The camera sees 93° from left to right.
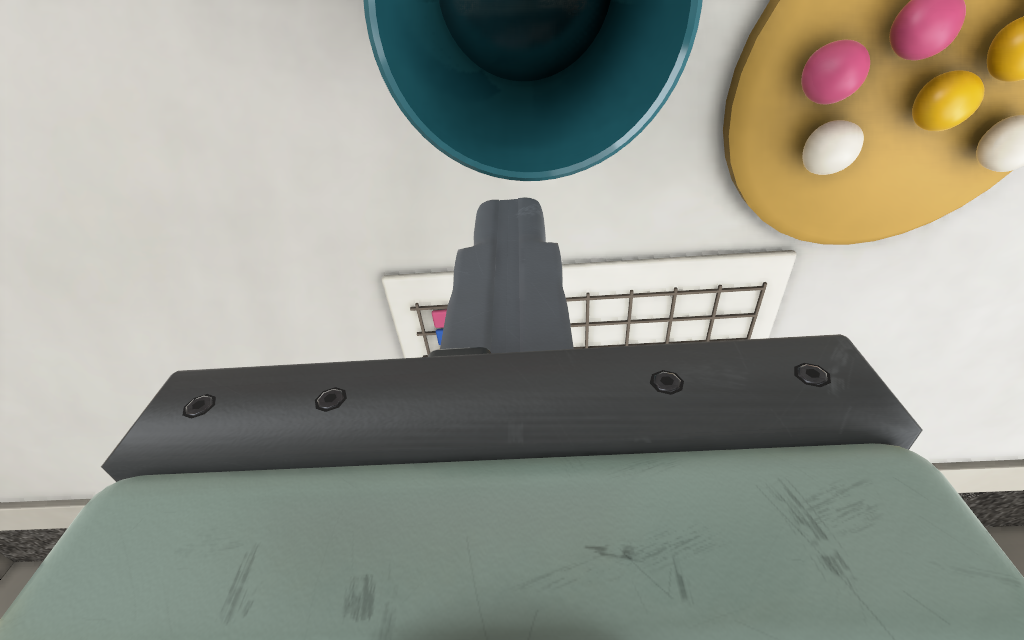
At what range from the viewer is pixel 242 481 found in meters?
0.06

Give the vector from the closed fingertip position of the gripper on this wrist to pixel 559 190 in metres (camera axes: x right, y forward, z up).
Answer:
(0.027, 0.118, 0.043)

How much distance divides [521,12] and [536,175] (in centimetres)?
10.7

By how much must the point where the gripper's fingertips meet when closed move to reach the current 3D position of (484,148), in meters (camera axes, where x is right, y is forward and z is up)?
(-0.009, 0.005, 0.027)

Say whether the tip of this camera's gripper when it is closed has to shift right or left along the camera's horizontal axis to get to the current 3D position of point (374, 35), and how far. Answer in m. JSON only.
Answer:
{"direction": "left", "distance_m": 0.037}

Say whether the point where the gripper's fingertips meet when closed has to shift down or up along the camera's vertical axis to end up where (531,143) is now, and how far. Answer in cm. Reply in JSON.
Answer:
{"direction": "up", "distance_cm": 3.3}

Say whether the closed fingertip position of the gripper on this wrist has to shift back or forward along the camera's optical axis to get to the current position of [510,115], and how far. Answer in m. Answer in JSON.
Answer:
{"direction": "forward", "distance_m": 0.036}

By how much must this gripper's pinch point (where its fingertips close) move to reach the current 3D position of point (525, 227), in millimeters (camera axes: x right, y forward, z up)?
(4, -23, -5)

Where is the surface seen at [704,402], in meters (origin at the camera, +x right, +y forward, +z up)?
(0.027, 0.068, -0.012)

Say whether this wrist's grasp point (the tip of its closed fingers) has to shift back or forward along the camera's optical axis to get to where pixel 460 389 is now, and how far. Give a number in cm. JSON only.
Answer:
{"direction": "back", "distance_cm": 8.7}

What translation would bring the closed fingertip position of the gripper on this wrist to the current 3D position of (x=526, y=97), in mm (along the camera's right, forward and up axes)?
(7, 55, 67)

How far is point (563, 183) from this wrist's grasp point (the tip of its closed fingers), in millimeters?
127

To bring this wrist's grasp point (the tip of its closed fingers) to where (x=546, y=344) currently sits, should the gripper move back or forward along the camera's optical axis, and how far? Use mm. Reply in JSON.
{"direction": "back", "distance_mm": 62}

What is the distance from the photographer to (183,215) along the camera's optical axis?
288mm

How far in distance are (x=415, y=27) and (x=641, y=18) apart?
7.9 centimetres

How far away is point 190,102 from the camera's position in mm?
249

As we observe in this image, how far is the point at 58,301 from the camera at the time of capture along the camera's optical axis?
0.33 metres

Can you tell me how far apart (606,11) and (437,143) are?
0.403 ft

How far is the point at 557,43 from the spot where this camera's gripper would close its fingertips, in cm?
11.7

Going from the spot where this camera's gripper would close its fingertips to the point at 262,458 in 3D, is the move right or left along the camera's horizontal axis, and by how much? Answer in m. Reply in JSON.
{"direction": "left", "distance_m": 0.034}
